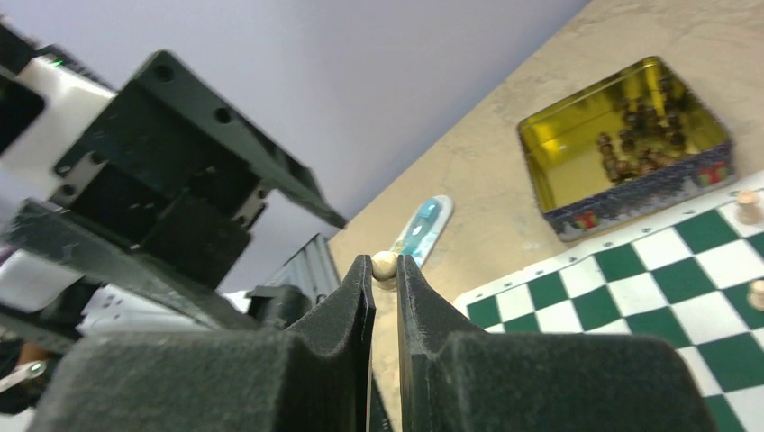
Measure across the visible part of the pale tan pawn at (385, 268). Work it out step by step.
Real size ≈ 1.3 cm
Edge pixels: (385, 251), (385, 289)
Size in the image = 289 − 251 = 38 px
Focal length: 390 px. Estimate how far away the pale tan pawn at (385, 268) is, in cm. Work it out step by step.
Depth = focal length × real size ÷ size in the image = 390 × 1.3 ÷ 38 = 13.3 cm
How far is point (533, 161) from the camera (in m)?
0.497
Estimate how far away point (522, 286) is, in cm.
42.9
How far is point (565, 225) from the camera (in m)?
0.407
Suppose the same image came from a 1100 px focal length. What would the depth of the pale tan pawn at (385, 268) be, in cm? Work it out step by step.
Depth = focal length × real size ÷ size in the image = 1100 × 1.3 ÷ 38 = 37.6 cm
